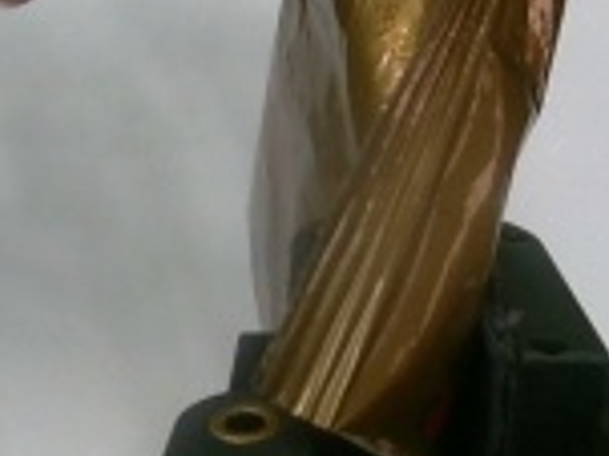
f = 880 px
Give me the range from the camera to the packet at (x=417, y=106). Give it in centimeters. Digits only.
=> 7.8
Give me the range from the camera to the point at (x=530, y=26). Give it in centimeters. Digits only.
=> 7.7
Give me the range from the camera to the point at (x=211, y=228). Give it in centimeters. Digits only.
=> 34.4
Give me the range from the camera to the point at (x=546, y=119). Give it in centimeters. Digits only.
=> 39.4
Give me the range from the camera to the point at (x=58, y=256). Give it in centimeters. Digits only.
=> 33.2
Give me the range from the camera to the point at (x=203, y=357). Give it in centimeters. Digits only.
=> 30.9
